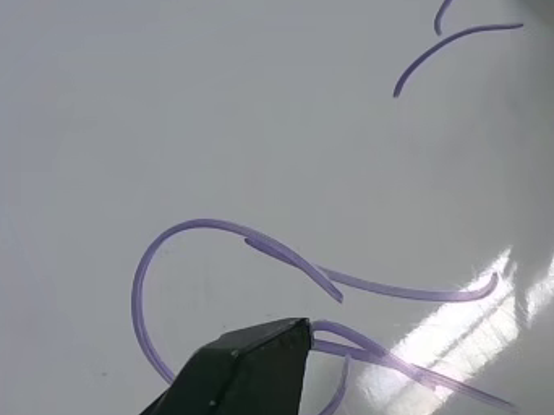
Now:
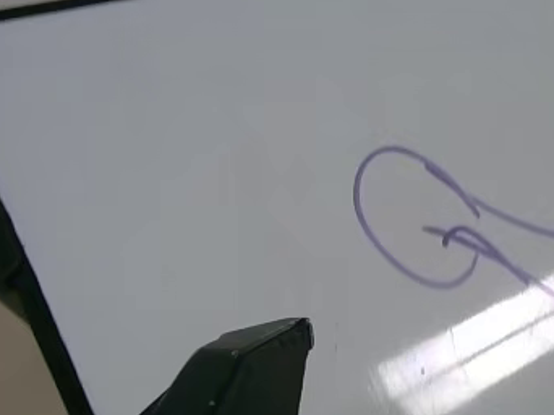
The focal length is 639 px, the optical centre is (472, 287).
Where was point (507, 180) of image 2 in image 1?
[379, 232]
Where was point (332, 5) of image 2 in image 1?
[71, 28]
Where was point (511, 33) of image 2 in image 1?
[351, 15]
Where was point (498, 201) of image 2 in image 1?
[369, 269]
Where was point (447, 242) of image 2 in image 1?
hidden
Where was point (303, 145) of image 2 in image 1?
[42, 255]
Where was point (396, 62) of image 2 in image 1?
[181, 92]
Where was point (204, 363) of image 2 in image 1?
on the gripper
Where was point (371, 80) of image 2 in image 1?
[145, 128]
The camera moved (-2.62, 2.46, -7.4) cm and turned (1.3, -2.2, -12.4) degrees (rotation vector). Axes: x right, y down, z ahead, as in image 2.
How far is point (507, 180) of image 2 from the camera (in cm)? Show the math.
In image 1: (379, 232)
Lens distortion: small
With the camera's turn undone = (379, 232) rotated by (-1.3, 2.2, 12.4) degrees = (416, 231)
Disparity in x = 416 - 507 = -91 px
Pixels from centre = 416 - 472 = -56 px
Depth = (focal length * move right - pixels from centre * move ahead) / disparity = (639 * (-2.62) - (-56) * (-7.4)) / (-91) = (-1674.18 - 414.4) / (-91) = -2088.58 / (-91) = 23.0 cm
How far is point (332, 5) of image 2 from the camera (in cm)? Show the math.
In image 1: (71, 28)
Lens distortion: too large to triangulate
Estimated depth: about 23.6 cm
